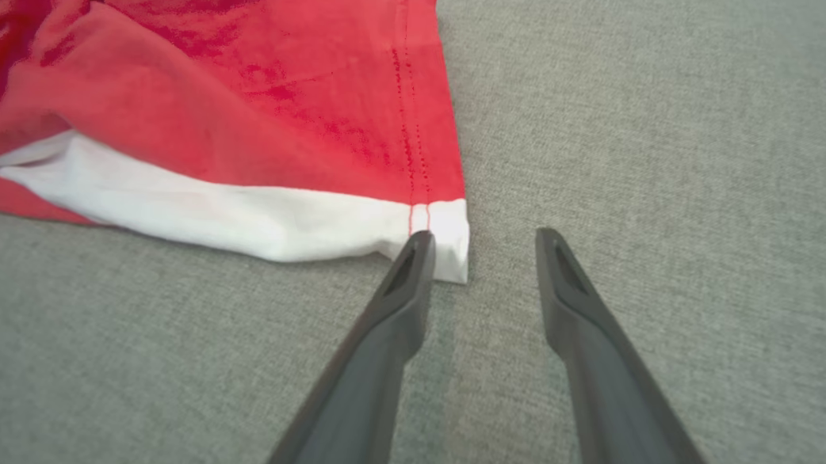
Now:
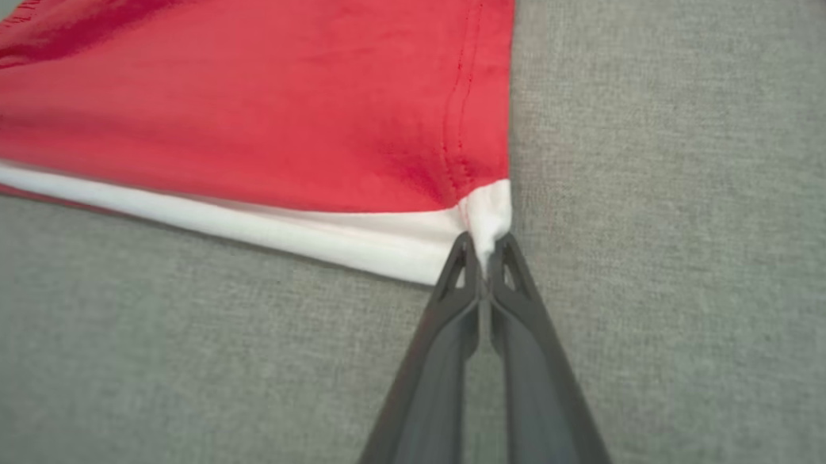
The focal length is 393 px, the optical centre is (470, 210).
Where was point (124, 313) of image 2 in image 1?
out of view
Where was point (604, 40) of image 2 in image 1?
[686, 226]
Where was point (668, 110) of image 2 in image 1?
[756, 350]
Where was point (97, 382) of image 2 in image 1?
out of view
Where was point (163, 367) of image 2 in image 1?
out of view
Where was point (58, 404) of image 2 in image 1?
out of view
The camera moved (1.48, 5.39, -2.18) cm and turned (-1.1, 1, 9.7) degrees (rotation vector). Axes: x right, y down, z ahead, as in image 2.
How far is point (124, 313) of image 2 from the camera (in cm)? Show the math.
In image 1: out of view, so can't triangulate
Depth by eye ≈ 12.1 cm
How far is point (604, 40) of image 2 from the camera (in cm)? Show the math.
In image 1: (686, 226)
Lens distortion: small
Without the rotation = (686, 226) rotated by (1.1, -1, -9.7) degrees = (676, 183)
Disparity in y = 183 - 40 = 143 px
Pixels from centre = 183 - 210 = -27 px
Depth = (focal length × move down - pixels from centre × move ahead) / disparity = (393 × 5.39 - (-27) × (-2.18)) / 143 = (2118.27 - 58.86) / 143 = 2059.41 / 143 = 14.4 cm
